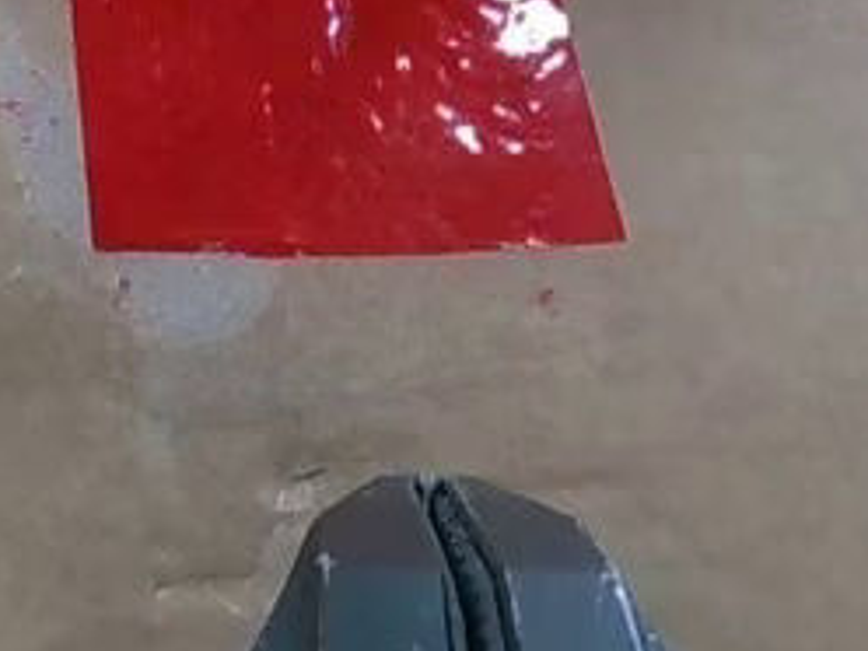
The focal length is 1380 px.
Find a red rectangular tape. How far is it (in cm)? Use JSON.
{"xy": [295, 99], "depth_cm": 11.1}
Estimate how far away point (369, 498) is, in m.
0.090
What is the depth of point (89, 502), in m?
0.092
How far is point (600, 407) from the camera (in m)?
0.099
